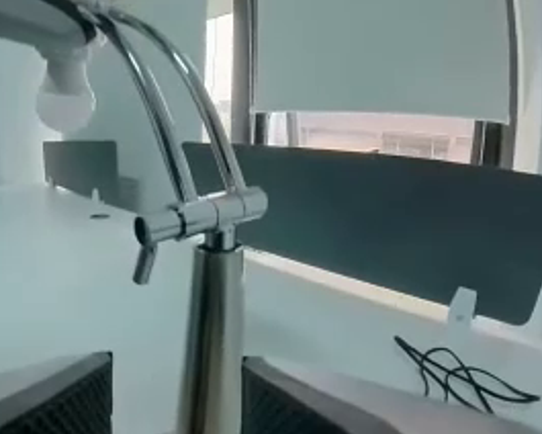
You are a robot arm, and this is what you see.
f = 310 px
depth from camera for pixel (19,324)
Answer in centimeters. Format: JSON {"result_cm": 34.9}
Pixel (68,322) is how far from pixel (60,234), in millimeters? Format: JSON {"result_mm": 454}
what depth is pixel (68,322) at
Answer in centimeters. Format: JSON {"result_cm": 38.3}
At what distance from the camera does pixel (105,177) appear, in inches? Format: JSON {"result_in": 41.6}
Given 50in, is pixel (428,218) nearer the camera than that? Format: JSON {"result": true}
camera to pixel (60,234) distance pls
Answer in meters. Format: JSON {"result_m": 0.721}
